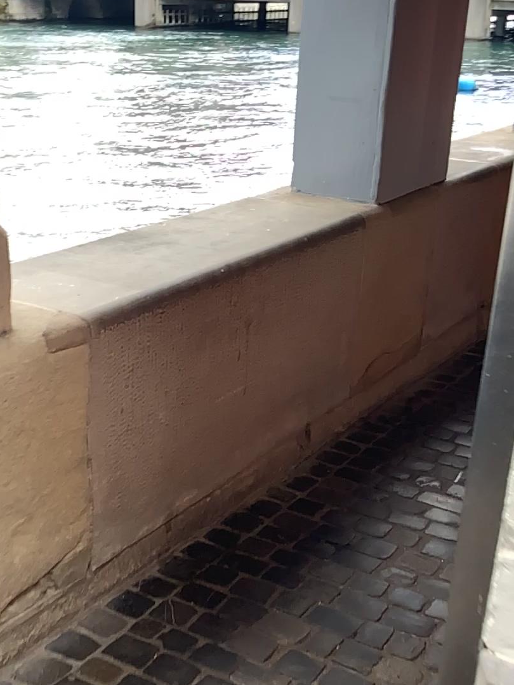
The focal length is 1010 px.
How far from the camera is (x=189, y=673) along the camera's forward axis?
204 cm

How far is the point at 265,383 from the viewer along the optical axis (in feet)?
9.12

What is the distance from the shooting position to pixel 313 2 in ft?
10.2

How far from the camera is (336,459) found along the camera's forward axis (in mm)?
3098

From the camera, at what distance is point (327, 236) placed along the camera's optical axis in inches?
114

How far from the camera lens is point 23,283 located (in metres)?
2.22

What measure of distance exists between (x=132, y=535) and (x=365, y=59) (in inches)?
64.8

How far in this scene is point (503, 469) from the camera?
3.06ft

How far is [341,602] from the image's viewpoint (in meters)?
2.34

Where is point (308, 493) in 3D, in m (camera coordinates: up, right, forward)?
(-0.43, 0.15, 2.88)

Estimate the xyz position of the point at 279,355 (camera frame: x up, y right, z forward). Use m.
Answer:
(-0.04, 0.06, 2.82)

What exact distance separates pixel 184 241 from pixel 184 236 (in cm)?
5

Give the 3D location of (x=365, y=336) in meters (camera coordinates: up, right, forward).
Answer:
(0.02, 0.35, 3.32)

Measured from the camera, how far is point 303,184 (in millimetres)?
3325
